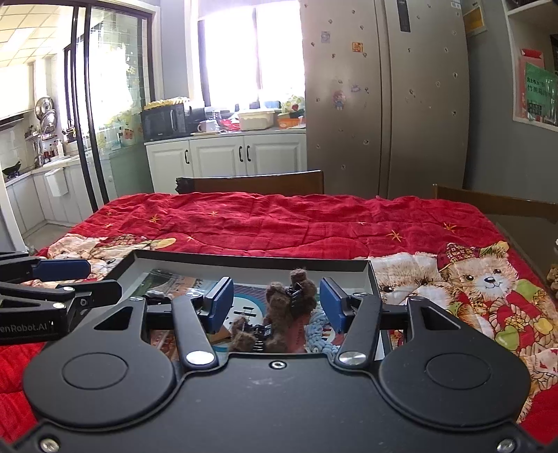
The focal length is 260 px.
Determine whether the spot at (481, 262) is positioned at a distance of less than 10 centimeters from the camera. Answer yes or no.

no

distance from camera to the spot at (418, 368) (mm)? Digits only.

47

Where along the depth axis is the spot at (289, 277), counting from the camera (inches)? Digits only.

11.9

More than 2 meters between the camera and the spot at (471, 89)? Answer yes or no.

no

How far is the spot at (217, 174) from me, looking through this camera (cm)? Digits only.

188.7

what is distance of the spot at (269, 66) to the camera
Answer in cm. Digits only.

189.1

